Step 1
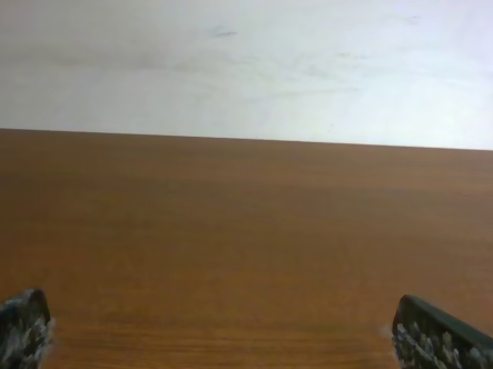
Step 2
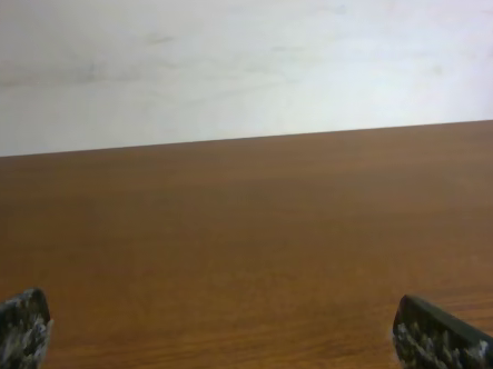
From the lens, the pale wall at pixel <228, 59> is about 0.566 m away.
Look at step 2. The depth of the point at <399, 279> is 0.338 m.
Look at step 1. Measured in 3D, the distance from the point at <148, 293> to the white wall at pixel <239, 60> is 0.390 m.
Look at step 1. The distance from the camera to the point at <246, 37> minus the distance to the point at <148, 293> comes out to 0.229 m.
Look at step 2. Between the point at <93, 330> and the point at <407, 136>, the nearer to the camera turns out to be the point at <93, 330>.
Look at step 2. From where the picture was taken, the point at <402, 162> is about 0.537 m away.
